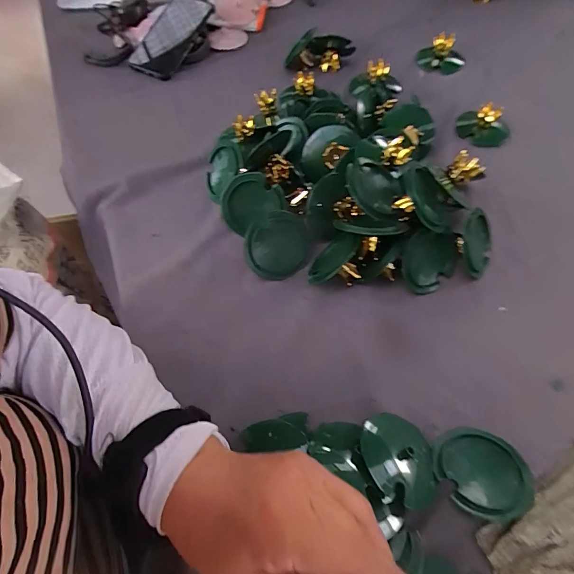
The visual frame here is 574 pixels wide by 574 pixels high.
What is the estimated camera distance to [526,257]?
480 mm

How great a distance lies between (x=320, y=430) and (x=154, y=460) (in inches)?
6.59

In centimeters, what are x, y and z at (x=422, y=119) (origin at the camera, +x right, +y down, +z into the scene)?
(19.2, -23.6, 53.2)

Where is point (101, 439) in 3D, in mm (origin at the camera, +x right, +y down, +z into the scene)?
(-119, 98, 242)

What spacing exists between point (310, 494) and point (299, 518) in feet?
0.06

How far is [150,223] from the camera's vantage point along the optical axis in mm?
484

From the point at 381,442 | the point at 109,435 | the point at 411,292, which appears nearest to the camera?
the point at 109,435

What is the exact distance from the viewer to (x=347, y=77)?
0.63 meters

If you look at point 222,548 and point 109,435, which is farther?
point 109,435

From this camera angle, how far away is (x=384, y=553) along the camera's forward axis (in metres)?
0.19

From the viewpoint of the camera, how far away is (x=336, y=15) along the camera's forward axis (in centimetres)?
75.4

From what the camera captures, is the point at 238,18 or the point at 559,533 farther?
the point at 238,18

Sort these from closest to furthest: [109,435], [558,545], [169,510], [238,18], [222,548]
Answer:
[222,548] < [169,510] < [109,435] < [558,545] < [238,18]

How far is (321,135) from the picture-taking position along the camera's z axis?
484mm

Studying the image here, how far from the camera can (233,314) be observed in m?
0.41

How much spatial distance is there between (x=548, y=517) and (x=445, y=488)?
7.3cm

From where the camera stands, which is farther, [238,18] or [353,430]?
[238,18]

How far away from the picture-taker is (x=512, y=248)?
475mm

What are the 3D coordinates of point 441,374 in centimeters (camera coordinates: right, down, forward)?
(15.7, 8.9, 38.2)

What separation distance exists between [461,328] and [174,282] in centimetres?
32.3

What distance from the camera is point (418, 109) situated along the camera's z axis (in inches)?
20.35

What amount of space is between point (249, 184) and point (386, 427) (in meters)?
0.30

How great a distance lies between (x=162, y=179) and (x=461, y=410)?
46.9 cm
